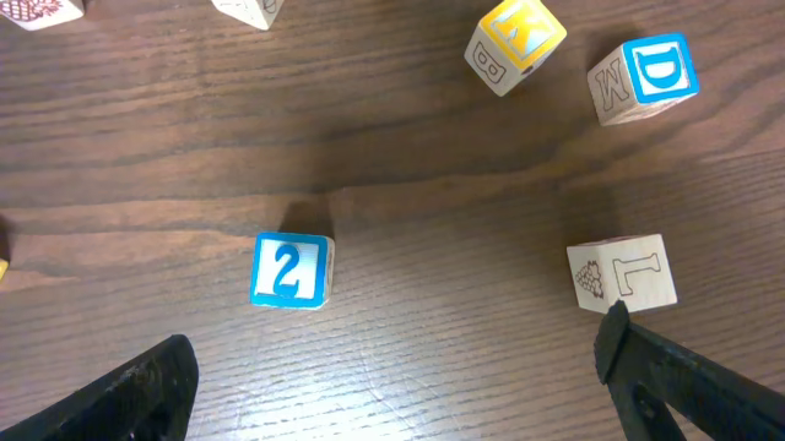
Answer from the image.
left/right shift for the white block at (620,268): right by 0.099 m
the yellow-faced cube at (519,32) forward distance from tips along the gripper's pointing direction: 0.126 m
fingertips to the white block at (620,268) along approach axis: 0.074 m
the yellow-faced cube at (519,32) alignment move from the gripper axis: right by 0.058 m; up by 0.074 m
